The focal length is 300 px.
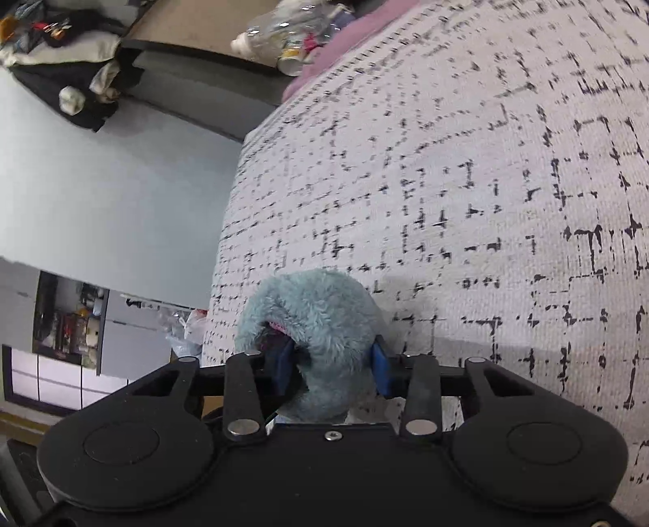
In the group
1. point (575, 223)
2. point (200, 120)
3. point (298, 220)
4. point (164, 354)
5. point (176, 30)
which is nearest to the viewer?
point (575, 223)

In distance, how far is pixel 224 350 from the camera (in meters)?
0.44

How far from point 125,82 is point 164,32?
0.61m

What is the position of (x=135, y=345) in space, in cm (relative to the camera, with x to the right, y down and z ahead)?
(-164.7, 65.1, 206.8)

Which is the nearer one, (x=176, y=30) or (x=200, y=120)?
(x=176, y=30)

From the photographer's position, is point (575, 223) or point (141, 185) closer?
point (575, 223)

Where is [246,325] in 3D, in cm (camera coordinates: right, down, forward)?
(-4.0, 2.7, 13.3)

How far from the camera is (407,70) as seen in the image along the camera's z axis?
239mm

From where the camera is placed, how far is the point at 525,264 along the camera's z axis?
0.14 m

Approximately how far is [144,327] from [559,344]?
2672 millimetres

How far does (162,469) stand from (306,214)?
0.30 meters

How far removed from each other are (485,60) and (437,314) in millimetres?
195

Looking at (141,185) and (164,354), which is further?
(164,354)

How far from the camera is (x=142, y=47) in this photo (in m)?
0.45

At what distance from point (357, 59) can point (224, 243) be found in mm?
371

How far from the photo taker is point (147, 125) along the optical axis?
3.849ft

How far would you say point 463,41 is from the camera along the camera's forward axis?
0.615 feet

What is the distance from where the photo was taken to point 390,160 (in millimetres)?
239

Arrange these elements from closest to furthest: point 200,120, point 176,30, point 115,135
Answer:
point 176,30
point 115,135
point 200,120

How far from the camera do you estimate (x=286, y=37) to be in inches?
20.44

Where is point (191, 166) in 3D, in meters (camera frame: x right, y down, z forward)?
(-0.715, -0.503, 1.344)

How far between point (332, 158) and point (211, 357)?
0.37 meters

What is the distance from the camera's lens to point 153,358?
2.17m
